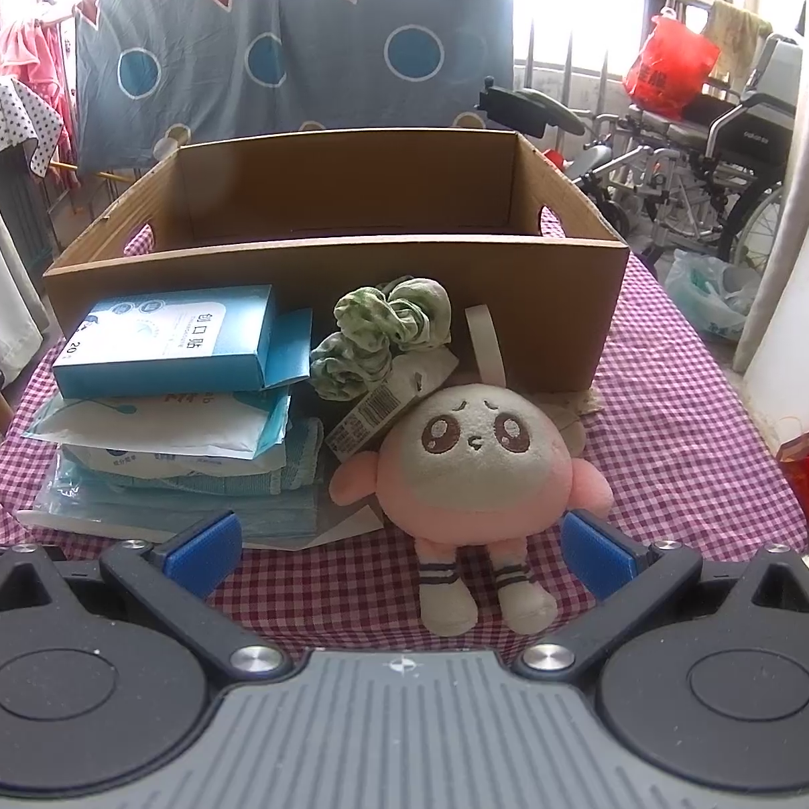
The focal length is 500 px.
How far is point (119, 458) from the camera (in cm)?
22.6
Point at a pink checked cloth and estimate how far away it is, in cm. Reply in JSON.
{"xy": [692, 474], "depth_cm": 29.1}
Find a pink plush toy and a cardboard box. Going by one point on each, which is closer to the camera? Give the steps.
Pink plush toy: pixel (475, 468), depth ≈ 21.4 cm
Cardboard box: pixel (312, 214), depth ≈ 49.9 cm
Depths: 21.4 < 49.9
Answer: pink plush toy
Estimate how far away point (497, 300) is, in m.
0.280
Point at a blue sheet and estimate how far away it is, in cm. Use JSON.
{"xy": [352, 35], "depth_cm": 136.3}
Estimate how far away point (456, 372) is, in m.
0.266
